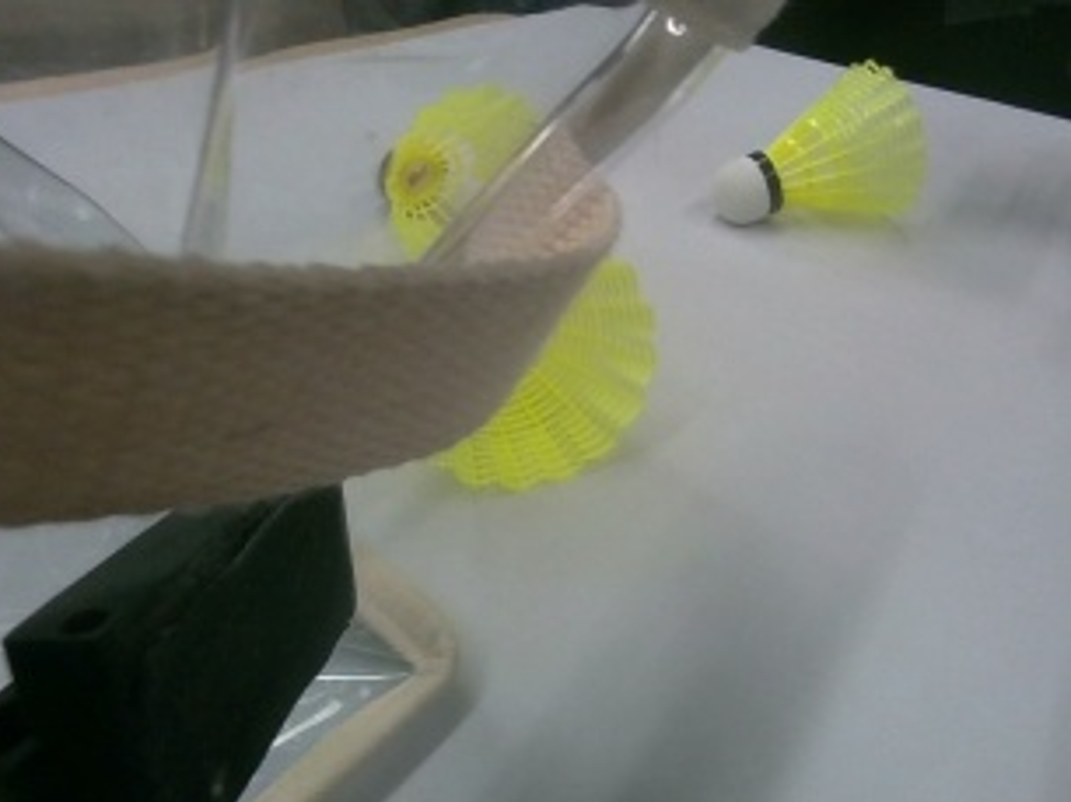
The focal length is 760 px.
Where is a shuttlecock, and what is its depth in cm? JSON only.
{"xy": [551, 432], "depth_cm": 19.9}
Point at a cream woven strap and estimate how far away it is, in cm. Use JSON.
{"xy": [124, 383], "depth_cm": 4.9}
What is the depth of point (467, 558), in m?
0.17
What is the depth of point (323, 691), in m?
0.14
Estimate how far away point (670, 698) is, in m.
0.15
